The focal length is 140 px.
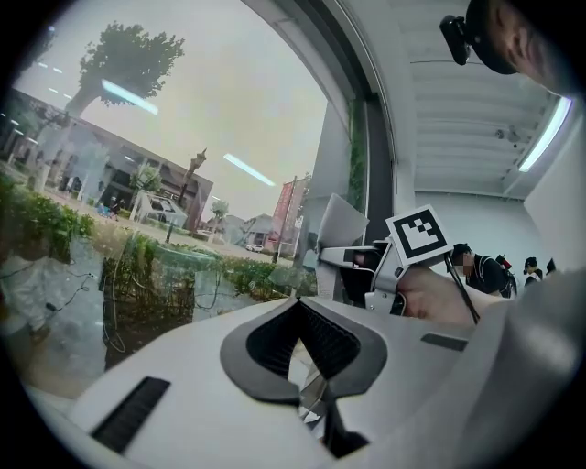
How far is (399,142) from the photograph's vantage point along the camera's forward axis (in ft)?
3.679

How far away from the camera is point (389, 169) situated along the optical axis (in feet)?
2.009

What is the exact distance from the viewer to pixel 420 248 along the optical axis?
0.376ft

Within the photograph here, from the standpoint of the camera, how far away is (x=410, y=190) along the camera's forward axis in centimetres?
124.8

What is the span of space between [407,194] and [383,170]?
102.4 centimetres

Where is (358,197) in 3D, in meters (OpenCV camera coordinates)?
(0.311, -0.164, 0.627)

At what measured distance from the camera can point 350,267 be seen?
0.184 metres

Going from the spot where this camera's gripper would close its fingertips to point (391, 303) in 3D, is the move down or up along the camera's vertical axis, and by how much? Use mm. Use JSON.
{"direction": "down", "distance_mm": 30}

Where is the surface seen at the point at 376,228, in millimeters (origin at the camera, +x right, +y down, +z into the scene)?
(378, -11, 580)

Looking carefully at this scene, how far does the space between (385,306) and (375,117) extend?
3.724 feet

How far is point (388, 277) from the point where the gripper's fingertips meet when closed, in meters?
0.096

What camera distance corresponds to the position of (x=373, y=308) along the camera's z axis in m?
0.144

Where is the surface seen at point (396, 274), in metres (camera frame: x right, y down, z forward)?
(0.108, 0.046, 0.124)

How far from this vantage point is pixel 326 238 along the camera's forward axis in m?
0.241

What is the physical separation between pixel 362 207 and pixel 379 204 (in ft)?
0.295

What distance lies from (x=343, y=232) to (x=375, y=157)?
69.4 cm

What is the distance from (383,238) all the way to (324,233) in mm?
471

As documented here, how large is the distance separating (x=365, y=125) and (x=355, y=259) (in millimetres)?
994

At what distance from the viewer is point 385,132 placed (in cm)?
65.6

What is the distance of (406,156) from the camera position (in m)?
1.251

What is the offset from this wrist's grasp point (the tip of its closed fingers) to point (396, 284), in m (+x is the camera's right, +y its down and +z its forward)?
(0.100, 0.004, 0.012)
